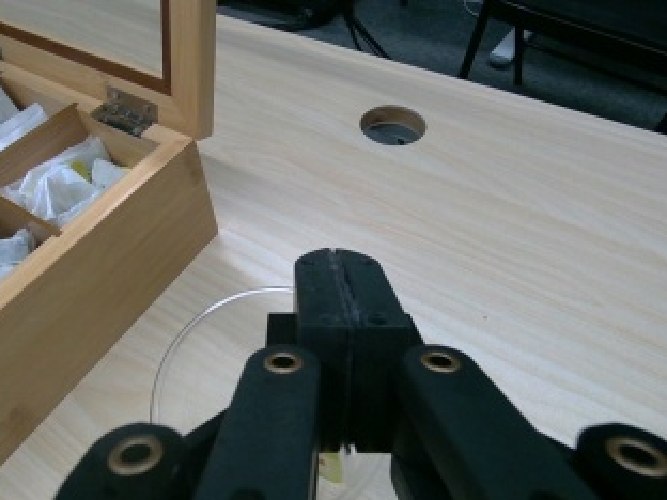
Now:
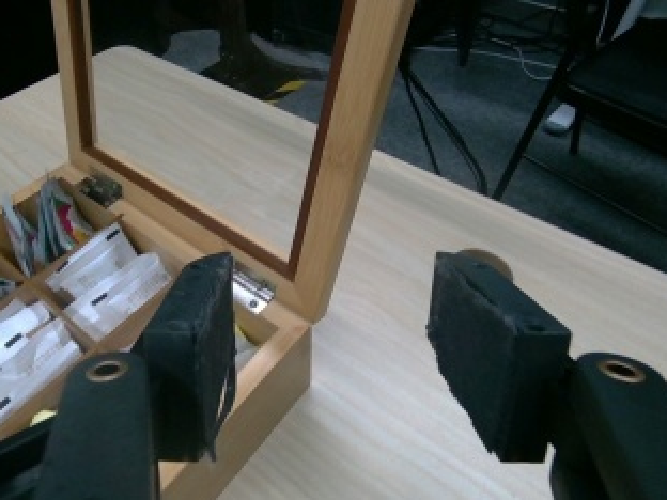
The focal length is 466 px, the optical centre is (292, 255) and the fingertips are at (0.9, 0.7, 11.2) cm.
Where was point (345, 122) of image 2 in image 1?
out of view
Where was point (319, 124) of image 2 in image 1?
out of view
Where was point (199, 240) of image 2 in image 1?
[80, 81]
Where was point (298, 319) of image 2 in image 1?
[181, 135]
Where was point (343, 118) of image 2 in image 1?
out of view
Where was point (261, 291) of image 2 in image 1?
[146, 123]
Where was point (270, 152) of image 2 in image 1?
out of view
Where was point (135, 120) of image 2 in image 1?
out of view
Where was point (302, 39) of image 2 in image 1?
out of view
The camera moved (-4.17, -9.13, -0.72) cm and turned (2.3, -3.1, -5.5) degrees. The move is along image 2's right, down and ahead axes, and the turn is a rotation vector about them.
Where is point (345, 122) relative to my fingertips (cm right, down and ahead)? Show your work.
Match in image 1: out of view, so can't triangulate
Depth ≈ 19.3 cm
Right of the camera = (x - centre x) × depth / focal length = (345 - 292) × 19.3 / 466 = 2.2 cm
Down from the camera = (y - centre y) × depth / focal length = (122 - 255) × 19.3 / 466 = -5.5 cm
Offset = (right, down, depth) - fingertips = (2.2, -5.5, 19.3) - (0.9, 0.7, 11.2) = (1.3, -6.2, 8.1) cm
Would closing now pinch that exact spot? no
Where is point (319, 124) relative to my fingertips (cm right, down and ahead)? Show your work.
Match in image 1: out of view, so can't triangulate
Depth ≈ 20.1 cm
Right of the camera = (x - centre x) × depth / focal length = (319 - 292) × 20.1 / 466 = 1.2 cm
Down from the camera = (y - centre y) × depth / focal length = (124 - 255) × 20.1 / 466 = -5.7 cm
Offset = (right, down, depth) - fingertips = (1.2, -5.7, 20.1) - (0.9, 0.7, 11.2) = (0.3, -6.4, 8.9) cm
Would closing now pinch that exact spot? no
